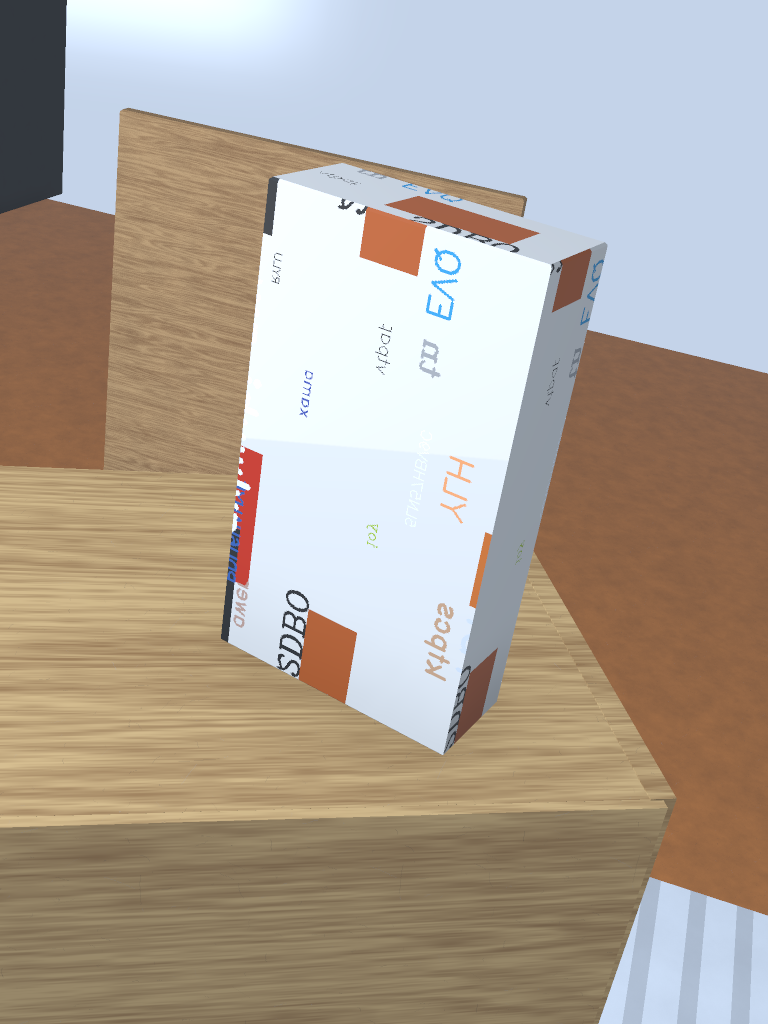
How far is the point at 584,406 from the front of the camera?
420.2 centimetres

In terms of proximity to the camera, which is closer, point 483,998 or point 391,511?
point 391,511

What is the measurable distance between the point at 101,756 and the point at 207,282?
223.5 centimetres

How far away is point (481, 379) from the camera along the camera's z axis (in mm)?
329

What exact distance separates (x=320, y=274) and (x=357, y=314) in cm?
1.6

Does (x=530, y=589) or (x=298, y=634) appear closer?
(x=298, y=634)

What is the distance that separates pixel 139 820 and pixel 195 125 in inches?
87.68

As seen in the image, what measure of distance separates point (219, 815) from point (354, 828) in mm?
40

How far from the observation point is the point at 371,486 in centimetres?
36.2

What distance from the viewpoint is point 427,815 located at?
359 millimetres

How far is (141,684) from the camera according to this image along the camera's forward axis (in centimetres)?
39.2

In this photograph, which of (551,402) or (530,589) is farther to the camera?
(530,589)

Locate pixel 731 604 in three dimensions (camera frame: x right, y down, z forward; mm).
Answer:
(905, 241, 3152)

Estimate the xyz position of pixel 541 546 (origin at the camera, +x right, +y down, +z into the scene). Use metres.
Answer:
(0.426, 0.093, 3.272)

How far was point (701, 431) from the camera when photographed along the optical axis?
13.659ft

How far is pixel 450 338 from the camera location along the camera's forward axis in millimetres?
330

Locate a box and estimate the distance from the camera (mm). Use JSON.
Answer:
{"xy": [399, 440], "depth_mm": 351}

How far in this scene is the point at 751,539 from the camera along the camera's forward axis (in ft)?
11.48
